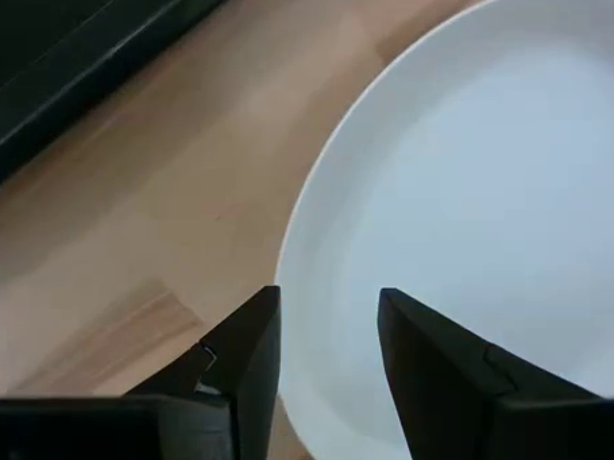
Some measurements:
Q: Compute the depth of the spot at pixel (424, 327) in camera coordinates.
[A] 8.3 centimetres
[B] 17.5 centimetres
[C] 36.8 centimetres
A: [A] 8.3 centimetres
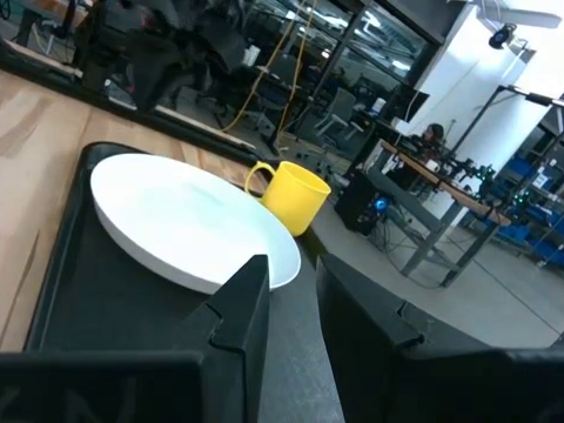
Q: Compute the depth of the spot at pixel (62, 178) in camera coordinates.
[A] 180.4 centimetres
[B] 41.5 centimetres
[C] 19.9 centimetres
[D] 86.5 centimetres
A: [B] 41.5 centimetres
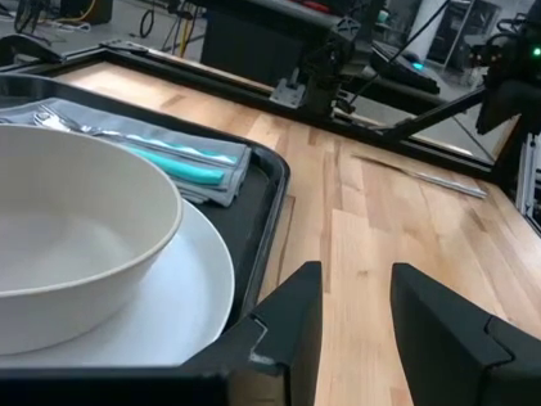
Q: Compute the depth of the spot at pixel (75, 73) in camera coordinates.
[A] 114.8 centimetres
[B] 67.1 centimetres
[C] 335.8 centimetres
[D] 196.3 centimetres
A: [B] 67.1 centimetres
